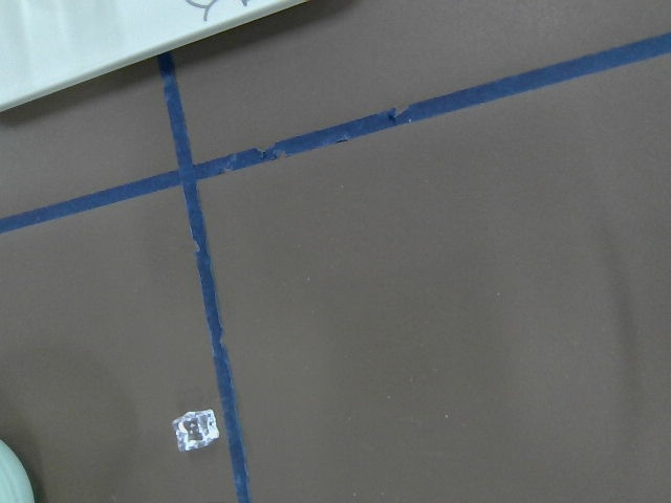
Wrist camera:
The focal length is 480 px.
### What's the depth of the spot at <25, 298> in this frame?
32.8 cm

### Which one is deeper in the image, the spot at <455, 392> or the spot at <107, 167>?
The spot at <107, 167>

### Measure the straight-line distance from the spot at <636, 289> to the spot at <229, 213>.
22.4 cm

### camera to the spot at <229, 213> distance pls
29.3 cm

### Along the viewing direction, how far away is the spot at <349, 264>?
27.5 cm

